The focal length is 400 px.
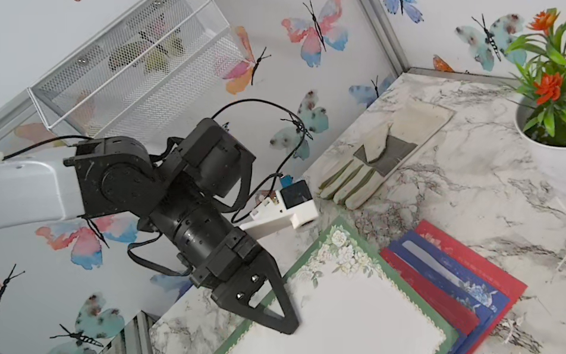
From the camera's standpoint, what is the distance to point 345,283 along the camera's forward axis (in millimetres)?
424

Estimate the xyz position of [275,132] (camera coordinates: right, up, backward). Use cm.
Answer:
(-0.8, 8.8, -85.1)

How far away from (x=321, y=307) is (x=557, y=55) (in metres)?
0.322

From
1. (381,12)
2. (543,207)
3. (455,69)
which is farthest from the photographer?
(381,12)

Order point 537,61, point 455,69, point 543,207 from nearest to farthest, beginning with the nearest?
point 537,61 < point 543,207 < point 455,69

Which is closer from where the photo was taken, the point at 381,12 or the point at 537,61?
the point at 537,61

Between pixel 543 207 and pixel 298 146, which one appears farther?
pixel 298 146

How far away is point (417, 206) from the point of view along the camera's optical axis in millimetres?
560

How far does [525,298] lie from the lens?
1.247ft

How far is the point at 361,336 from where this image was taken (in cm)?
40.4

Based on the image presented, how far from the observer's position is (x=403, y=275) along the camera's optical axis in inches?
19.37

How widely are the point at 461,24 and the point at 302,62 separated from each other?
0.322m

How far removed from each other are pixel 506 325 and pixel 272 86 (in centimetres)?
59.5

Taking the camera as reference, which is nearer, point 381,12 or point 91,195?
point 91,195

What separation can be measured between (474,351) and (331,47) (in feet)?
2.072

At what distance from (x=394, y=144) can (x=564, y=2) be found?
0.321 m

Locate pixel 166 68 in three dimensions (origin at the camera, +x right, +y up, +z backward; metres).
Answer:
(-0.188, 0.172, -0.701)

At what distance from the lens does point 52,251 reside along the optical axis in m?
0.752

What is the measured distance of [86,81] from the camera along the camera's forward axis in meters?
0.675

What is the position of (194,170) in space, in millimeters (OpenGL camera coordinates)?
(-87, 7, -431)

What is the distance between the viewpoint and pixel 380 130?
2.400 feet

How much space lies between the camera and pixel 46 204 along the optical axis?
1.277ft

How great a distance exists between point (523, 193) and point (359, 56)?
1.659 ft
